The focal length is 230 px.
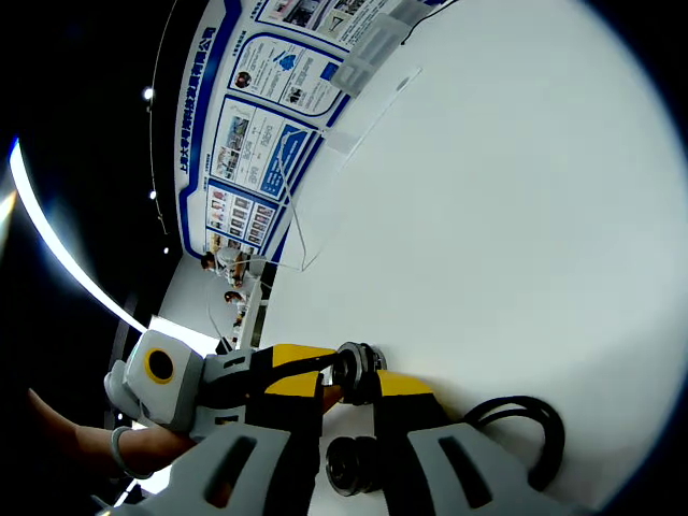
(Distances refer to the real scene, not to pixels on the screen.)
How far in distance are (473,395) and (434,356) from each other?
0.031 meters

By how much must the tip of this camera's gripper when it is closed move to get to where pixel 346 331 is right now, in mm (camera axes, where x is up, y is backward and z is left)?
(5, -66, 5)

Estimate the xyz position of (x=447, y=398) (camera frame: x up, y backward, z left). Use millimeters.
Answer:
(-60, -83, -45)

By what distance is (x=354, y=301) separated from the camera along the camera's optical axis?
7.84 inches

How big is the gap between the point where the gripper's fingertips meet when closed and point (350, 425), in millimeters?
52

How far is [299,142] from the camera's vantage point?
2038 millimetres

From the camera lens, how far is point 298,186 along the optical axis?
2.528 metres

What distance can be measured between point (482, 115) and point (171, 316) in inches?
195.89

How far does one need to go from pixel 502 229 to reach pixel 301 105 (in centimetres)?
222.8

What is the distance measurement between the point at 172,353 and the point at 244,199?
3000 mm

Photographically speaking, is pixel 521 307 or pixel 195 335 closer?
pixel 521 307

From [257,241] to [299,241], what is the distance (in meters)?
3.133

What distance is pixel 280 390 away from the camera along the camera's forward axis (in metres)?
0.081

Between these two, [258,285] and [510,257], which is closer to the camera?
[510,257]

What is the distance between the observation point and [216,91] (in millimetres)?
1443

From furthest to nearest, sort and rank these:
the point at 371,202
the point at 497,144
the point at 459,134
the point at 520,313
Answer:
the point at 371,202 → the point at 459,134 → the point at 497,144 → the point at 520,313

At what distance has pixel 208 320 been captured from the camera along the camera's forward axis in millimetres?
3744

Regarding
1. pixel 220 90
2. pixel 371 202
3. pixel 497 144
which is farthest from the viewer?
pixel 220 90

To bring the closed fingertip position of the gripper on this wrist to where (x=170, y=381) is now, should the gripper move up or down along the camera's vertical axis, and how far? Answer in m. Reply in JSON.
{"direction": "down", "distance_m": 0.021}

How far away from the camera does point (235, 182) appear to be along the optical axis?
245.4cm

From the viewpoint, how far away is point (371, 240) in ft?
0.690

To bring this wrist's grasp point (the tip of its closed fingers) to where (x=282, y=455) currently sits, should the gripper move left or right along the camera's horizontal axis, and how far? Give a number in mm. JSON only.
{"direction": "left", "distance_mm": 22}

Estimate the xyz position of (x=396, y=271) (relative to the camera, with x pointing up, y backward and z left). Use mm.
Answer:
(-4, -158, -34)

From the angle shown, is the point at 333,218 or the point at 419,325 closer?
the point at 419,325

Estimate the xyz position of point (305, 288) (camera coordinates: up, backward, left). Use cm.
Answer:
(-3.6, -36.1, 6.8)

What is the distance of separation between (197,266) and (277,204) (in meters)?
2.612

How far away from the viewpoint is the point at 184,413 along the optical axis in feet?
0.342
